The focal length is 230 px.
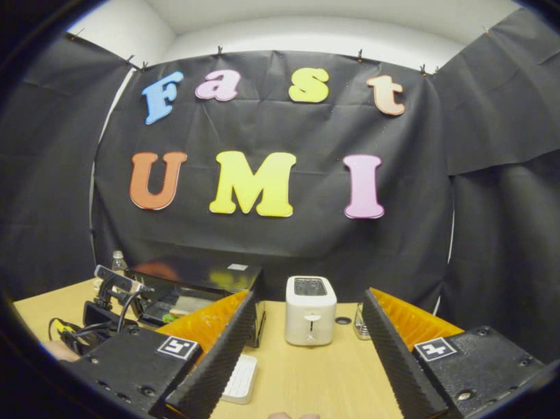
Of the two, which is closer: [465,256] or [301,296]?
[301,296]

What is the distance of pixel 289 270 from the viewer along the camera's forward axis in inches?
34.24

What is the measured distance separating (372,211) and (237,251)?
1.923ft

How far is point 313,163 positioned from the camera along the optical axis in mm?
901

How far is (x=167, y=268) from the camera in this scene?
54.0cm

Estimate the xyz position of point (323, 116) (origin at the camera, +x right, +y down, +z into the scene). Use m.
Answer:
(0.187, -0.483, 0.913)

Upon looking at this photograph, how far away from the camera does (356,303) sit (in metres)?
0.794

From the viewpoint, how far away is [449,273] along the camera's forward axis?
789mm

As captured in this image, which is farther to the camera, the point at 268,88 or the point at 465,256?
the point at 268,88

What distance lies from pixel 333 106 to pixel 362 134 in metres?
0.204

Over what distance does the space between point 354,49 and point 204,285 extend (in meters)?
1.504

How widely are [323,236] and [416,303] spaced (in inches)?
23.57

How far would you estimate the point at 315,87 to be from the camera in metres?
0.925

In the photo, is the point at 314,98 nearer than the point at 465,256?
No

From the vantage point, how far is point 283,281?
0.866 meters

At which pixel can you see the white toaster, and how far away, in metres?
(310, 309), 0.451 metres

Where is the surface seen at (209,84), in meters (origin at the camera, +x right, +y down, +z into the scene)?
(-0.384, -0.721, 0.932)

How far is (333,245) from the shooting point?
86.3 centimetres
